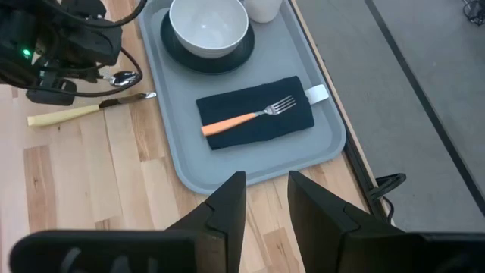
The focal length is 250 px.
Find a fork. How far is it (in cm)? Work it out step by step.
Location: (278, 107)
Opposite edges: (202, 134), (294, 101)
Size in the image = √((294 − 202)² + (134 − 101)²) = 98 px
Physical size ≈ 20.6 cm
Distance = focal length × physical size / size in the image = 250 × 20.6 / 98 = 52.6 cm
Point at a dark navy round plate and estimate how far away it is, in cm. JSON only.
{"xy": [220, 65], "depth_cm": 49.5}
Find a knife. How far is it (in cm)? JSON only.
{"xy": [49, 118], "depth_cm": 42.6}
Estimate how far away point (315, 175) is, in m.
0.498
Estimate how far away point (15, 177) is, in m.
0.398
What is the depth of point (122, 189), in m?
0.423
